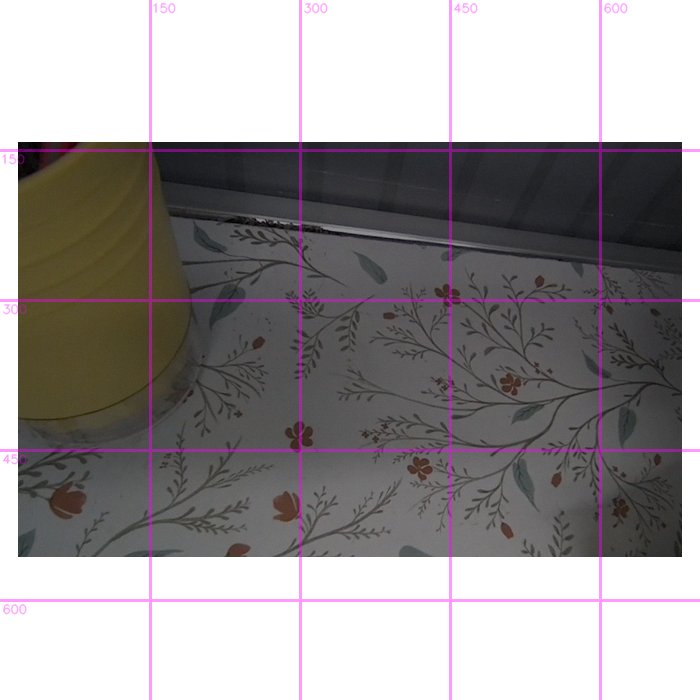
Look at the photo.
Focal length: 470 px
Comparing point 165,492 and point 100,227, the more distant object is point 165,492.
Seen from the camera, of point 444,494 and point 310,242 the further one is point 310,242.
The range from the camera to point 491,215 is 37.8 cm.
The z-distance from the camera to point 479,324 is 33.1 cm.
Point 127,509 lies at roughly 24.7 cm from the camera.
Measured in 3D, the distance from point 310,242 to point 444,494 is 18.6 cm.
